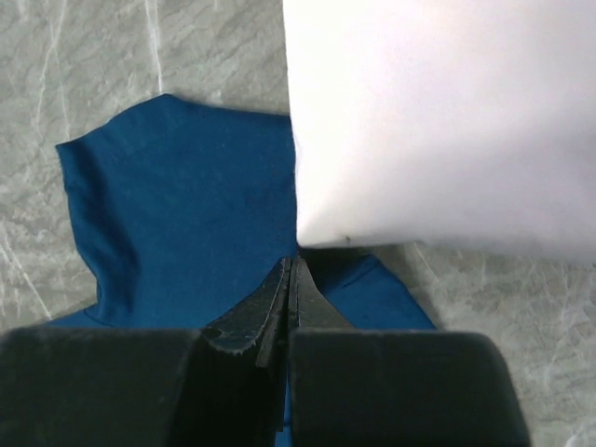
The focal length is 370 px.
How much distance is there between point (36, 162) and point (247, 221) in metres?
0.16

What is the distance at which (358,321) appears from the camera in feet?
0.69

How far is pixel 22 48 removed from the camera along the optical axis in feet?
0.77

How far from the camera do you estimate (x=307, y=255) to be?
0.21 metres

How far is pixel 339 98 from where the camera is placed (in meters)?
0.13

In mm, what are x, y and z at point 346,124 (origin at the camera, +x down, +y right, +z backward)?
(-33, 14, -125)

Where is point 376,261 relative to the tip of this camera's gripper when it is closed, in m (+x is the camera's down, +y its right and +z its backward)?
(0.003, 0.044, -0.052)

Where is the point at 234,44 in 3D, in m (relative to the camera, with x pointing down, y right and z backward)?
(-0.097, -0.039, -0.199)

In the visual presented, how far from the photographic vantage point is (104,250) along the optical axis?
0.25 metres

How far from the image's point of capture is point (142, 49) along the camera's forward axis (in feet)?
0.70

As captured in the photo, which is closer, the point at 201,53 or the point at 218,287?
the point at 201,53

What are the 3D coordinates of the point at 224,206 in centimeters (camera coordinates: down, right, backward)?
(-0.9, -4.8, -21.9)

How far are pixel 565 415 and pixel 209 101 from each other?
26.3cm

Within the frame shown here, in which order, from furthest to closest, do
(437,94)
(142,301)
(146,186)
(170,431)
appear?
(142,301) → (146,186) → (437,94) → (170,431)

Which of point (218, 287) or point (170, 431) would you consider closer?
point (170, 431)

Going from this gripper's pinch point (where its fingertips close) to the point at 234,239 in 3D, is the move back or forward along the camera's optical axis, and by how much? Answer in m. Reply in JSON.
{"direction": "forward", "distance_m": 0.073}

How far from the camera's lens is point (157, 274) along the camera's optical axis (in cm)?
24.4

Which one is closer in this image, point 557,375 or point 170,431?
point 170,431

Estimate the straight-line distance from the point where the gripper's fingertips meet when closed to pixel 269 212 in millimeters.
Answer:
68

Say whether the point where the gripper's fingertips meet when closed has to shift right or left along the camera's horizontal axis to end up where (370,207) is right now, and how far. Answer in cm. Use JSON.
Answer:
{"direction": "right", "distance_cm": 2.7}

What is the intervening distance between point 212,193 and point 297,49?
11.2 cm

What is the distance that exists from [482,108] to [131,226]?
218 millimetres

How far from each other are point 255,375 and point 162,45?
0.21 m

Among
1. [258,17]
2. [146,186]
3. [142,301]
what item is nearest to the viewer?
[258,17]

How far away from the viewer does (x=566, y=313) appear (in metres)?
0.18

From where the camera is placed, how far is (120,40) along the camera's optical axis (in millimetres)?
215

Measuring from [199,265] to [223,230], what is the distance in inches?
1.22
